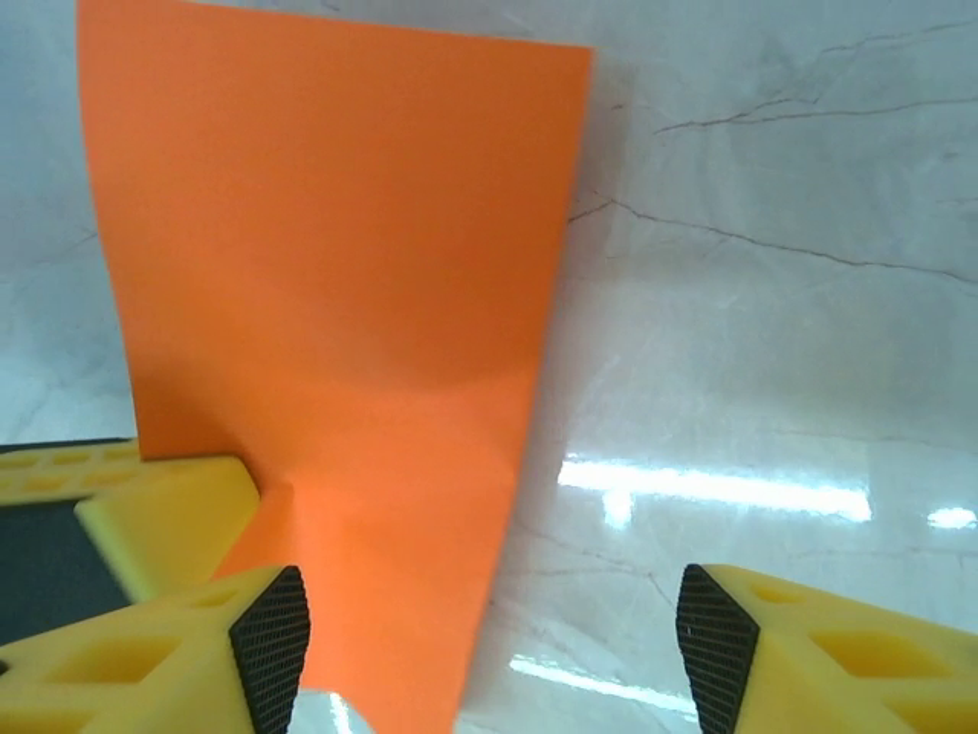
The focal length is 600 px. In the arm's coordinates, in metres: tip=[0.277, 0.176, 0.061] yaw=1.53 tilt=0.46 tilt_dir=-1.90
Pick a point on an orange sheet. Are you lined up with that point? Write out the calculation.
Orange sheet: pixel (330, 198)
Where the gripper would land: (591, 450)
Gap right in the picture ≈ -0.058 m
Gap up in the picture ≈ 0.057 m
Picture right, in the arm's axes = (cos(yaw), sin(yaw)) = (cos(1.53), sin(1.53)) = (0.041, 0.999)
Picture up, in the arm's axes = (-sin(yaw), cos(yaw)) = (-0.999, 0.041)
Move = gap right × picture right + gap up × picture up = -0.058 × (0.041, 0.999) + 0.057 × (-0.999, 0.041) = (-0.059, -0.056) m
New position = tip + move = (0.277, 0.176) + (-0.059, -0.056) = (0.218, 0.120) m
Length of the move = √((-0.059)² + (-0.056)²) = 0.081 m
Lined up (within 0.02 m)? 0.081 ≥ 0.02, so no
